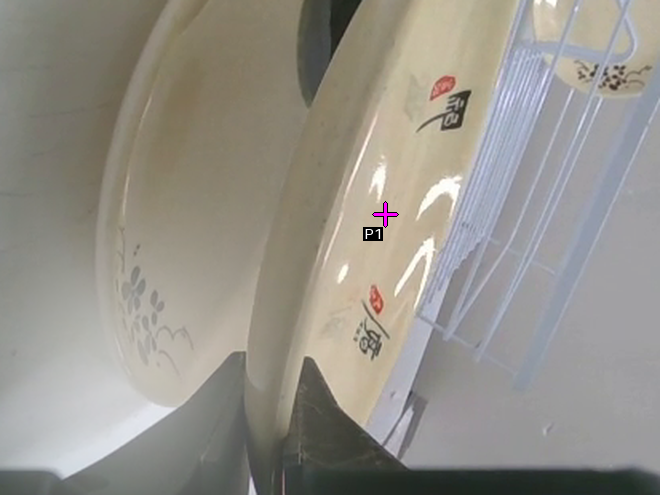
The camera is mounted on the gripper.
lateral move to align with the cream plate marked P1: Right by 34 millimeters.
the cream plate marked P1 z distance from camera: 200 millimeters.
